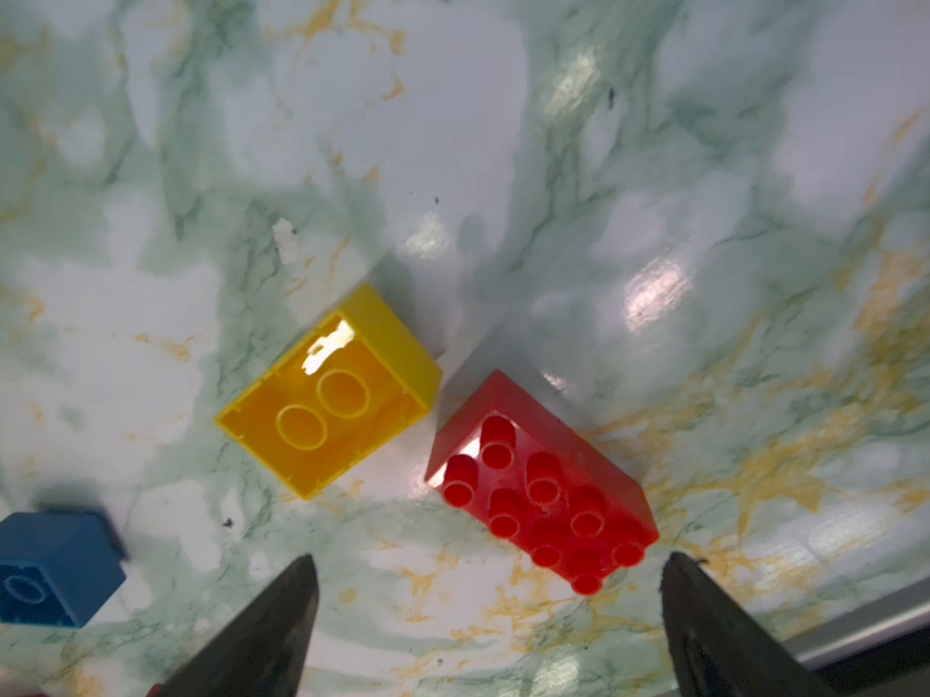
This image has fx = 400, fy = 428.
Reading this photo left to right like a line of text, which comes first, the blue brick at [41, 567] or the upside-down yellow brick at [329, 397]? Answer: The blue brick
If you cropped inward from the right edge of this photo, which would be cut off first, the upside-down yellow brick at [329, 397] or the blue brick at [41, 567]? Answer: The upside-down yellow brick
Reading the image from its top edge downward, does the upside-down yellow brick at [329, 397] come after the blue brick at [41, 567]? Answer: No
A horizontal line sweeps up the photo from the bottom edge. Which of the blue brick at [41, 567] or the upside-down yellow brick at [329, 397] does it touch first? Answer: The blue brick
